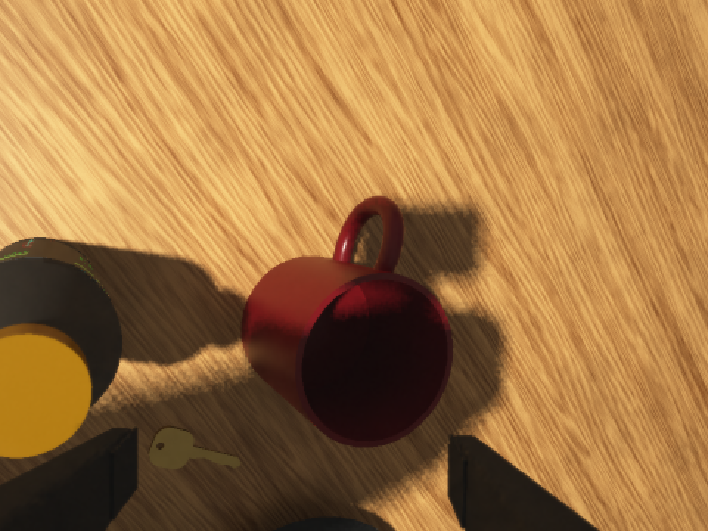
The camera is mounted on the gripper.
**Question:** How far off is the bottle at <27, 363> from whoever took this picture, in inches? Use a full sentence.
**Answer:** Measured from the camera, the bottle at <27, 363> is 5.6 inches away.

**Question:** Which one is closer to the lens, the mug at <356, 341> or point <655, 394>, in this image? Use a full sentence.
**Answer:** Comparing how far the mug at <356, 341> and point <655, 394> are from the camera, the nearer is the mug at <356, 341>.

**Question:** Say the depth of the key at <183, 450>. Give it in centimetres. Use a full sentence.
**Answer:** The z-distance from the camera to the key at <183, 450> is 32.7 centimetres.

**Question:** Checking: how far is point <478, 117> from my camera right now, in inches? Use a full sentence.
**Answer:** The distance from the camera to point <478, 117> is 15.4 inches.

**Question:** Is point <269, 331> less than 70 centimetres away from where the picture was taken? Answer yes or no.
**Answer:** yes

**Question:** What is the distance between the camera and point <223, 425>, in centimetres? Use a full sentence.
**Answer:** Looking through the camera, point <223, 425> is about 33.9 centimetres away.

